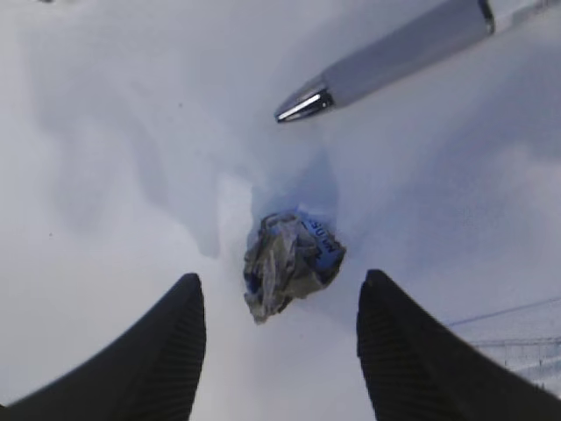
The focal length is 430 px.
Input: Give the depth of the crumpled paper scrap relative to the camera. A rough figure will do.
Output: around 13 centimeters
